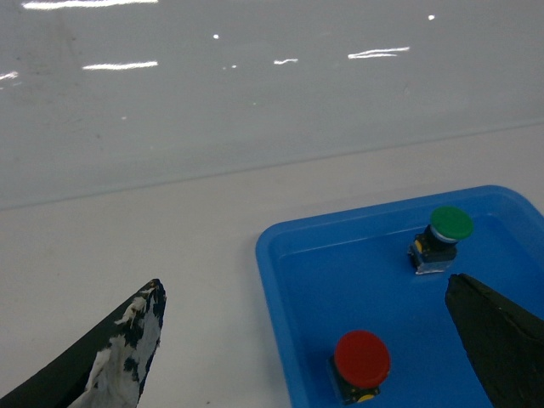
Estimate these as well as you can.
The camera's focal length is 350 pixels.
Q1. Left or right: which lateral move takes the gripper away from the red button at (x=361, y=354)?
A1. left

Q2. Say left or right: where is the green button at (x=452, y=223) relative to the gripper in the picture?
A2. right

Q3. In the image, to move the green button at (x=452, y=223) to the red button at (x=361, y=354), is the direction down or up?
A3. down

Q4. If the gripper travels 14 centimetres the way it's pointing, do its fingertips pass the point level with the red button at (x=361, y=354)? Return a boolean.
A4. true

